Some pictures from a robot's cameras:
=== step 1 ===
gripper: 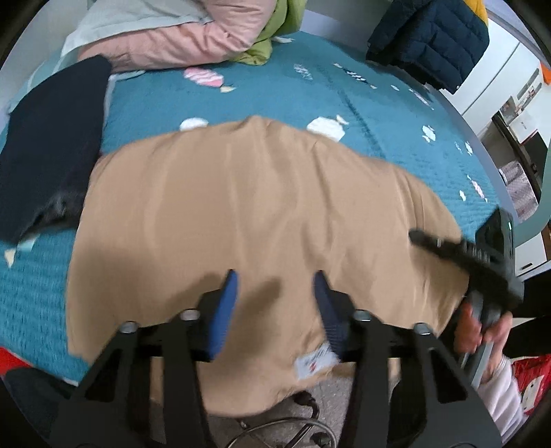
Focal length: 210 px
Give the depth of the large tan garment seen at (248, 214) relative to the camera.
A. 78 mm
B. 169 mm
B
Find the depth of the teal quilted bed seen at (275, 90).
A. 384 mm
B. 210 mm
A
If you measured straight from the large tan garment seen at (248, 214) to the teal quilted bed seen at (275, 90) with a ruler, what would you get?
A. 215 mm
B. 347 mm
B
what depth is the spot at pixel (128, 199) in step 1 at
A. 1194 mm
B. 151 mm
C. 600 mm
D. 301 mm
B
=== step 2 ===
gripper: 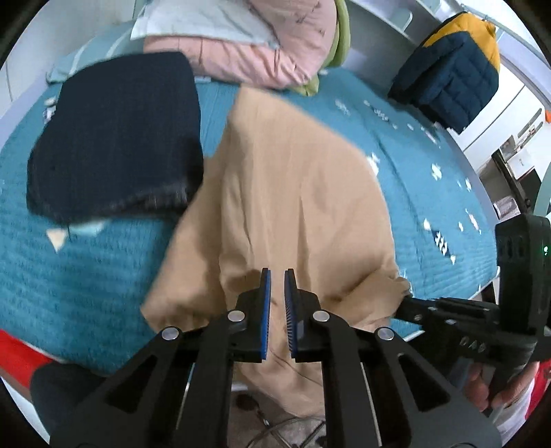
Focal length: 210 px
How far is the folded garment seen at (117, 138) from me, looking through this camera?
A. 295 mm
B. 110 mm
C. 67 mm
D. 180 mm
D
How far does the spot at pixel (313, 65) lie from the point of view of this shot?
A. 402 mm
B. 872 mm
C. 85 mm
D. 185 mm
A
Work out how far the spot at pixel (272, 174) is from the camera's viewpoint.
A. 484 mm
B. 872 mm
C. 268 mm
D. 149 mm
D
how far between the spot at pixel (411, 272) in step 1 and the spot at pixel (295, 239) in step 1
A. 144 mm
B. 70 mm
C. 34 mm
A
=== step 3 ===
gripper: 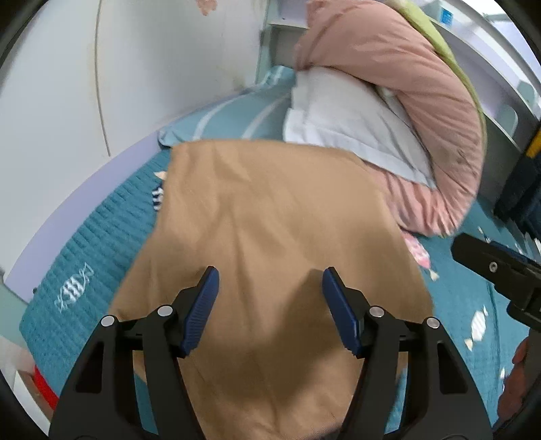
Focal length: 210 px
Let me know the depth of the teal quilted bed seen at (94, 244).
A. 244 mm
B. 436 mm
A
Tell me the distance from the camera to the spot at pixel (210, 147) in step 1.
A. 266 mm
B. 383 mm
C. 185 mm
C
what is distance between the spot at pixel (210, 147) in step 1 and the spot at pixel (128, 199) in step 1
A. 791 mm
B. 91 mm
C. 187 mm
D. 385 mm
B
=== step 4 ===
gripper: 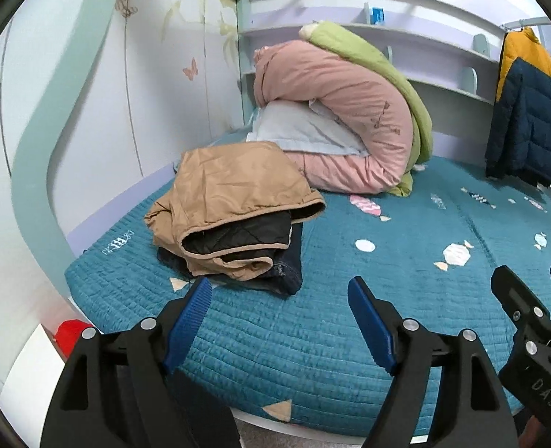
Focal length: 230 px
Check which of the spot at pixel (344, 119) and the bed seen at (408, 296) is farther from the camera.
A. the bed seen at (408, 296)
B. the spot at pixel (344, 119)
B
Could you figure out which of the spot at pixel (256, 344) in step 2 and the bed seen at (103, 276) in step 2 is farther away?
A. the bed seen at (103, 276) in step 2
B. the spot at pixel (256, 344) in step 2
A
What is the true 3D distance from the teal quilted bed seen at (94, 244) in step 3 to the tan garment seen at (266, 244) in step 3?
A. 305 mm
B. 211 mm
A
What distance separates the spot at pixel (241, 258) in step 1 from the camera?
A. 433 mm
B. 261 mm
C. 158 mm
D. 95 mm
C
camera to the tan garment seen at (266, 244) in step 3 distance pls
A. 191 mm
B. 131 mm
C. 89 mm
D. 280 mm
B
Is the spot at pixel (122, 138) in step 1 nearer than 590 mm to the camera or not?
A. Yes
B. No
A
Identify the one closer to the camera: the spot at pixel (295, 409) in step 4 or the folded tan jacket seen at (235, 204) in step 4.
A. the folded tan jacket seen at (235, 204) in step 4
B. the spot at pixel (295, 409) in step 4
B
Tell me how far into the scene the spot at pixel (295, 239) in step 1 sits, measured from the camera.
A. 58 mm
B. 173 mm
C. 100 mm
B
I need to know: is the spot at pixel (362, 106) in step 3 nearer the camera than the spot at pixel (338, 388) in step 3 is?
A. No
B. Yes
A
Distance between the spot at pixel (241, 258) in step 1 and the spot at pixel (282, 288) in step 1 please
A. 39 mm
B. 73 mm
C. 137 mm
A
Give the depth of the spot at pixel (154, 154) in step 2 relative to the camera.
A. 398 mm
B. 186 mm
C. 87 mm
B
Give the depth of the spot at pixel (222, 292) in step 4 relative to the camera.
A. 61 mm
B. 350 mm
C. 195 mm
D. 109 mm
B
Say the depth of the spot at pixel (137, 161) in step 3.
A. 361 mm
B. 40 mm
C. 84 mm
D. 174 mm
A
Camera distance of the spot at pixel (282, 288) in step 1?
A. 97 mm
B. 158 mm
B
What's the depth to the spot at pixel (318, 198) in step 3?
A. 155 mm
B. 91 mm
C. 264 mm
A
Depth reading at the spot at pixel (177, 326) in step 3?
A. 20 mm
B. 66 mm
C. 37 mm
B
